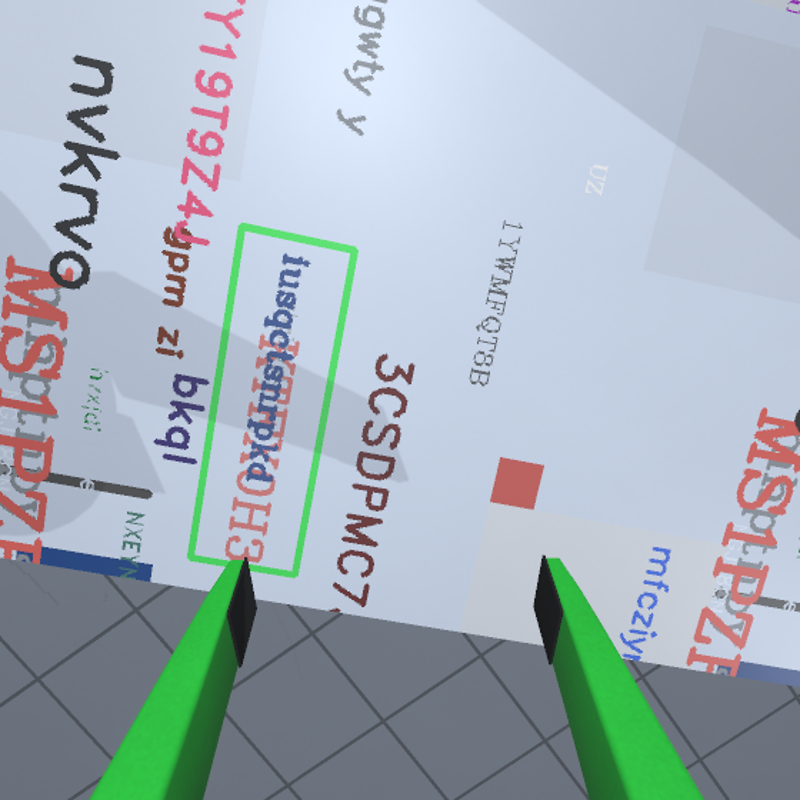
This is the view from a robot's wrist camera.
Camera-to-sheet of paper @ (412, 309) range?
13.4 cm.

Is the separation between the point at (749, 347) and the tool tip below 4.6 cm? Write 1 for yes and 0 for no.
0

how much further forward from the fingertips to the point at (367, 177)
5.7 cm.

